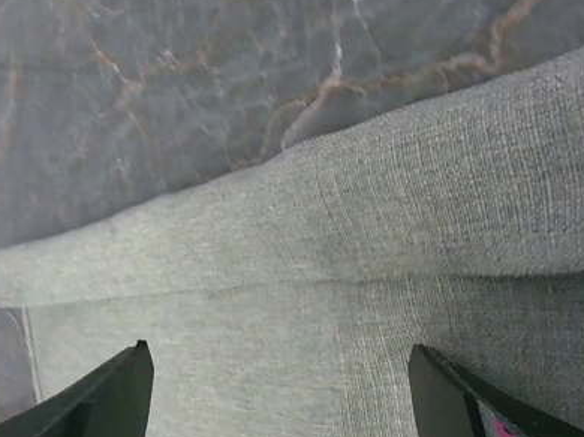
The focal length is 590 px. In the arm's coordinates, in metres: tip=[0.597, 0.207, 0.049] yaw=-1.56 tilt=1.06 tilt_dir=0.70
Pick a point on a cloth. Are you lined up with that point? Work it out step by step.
Cloth: pixel (556, 225)
Spot straight below the gripper: (358, 343)
Gap right in the picture: about 0.057 m
Gap up in the picture: about 0.035 m
Picture right, in the arm's axes = (cos(yaw), sin(yaw)) = (cos(-1.56), sin(-1.56)) = (0.011, -1.000)
Picture up, in the arm's axes = (-sin(yaw), cos(yaw)) = (1.000, 0.011)
Move = gap right * picture right + gap up * picture up = 0.057 * (0.011, -1.000) + 0.035 * (1.000, 0.011) = (0.036, -0.057) m
Goal = tip + move = (0.597, 0.207) + (0.036, -0.057) = (0.633, 0.150) m
Distance to move = sqrt(0.036^2 + (-0.057)^2) = 0.067 m
Lined up (within 0.02 m)? 0.067 >= 0.02, so no
